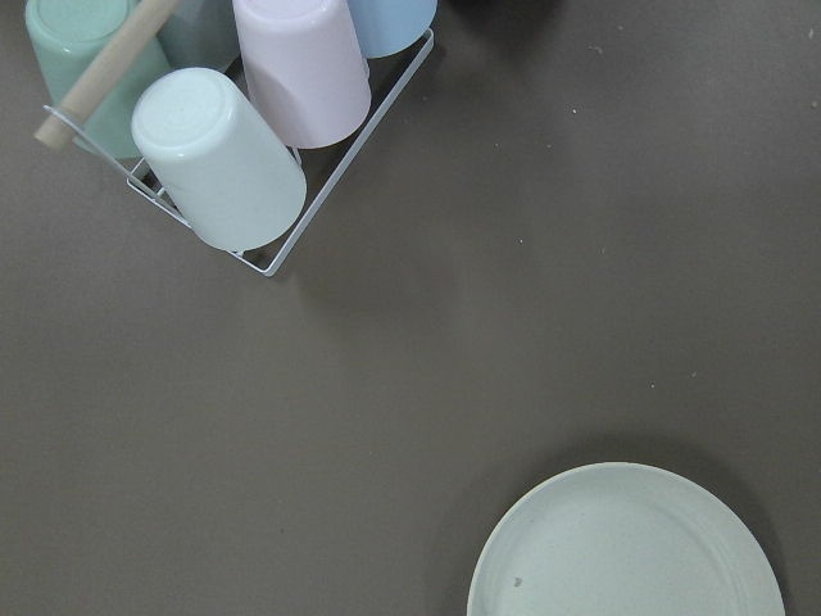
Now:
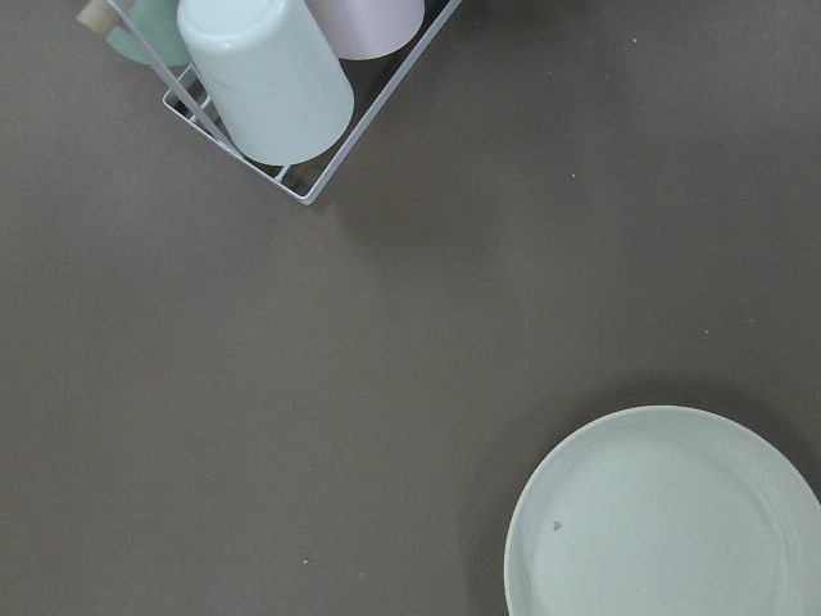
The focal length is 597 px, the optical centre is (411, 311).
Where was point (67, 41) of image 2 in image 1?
[33, 124]
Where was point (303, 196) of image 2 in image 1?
[264, 270]
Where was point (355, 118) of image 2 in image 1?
[311, 196]
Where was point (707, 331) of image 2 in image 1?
[653, 386]
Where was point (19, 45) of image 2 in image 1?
out of view
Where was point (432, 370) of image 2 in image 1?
[394, 433]
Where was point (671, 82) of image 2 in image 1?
[610, 150]
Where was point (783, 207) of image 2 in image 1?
[719, 265]
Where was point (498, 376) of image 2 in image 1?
[457, 437]
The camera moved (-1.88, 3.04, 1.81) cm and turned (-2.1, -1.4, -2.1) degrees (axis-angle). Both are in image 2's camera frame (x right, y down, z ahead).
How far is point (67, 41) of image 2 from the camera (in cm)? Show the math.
Same point in image 1: (33, 124)
Lens distortion: small
Without the rotation = (33, 124) rotated by (2.1, 1.4, 2.1) degrees = (56, 89)
Parallax in y = 89 - 41 = 48 px
Pixels from centre = 89 - 311 = -222 px
Depth = (focal length * move down - pixels from centre * move ahead) / parallax = (597 * 3.04 - (-222) * 1.81) / 48 = (1814.88 - (-401.82)) / 48 = 2216.7 / 48 = 46.2 cm
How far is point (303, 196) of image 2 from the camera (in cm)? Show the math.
Same point in image 1: (264, 270)
Lens distortion: small
Without the rotation = (264, 270) rotated by (2.1, 1.4, 2.1) degrees = (281, 243)
Parallax in y = 243 - 196 = 47 px
Pixels from centre = 243 - 311 = -68 px
Depth = (focal length * move down - pixels from centre * move ahead) / parallax = (597 * 3.04 - (-68) * 1.81) / 47 = (1814.88 - (-123.08)) / 47 = 1937.96 / 47 = 41.2 cm
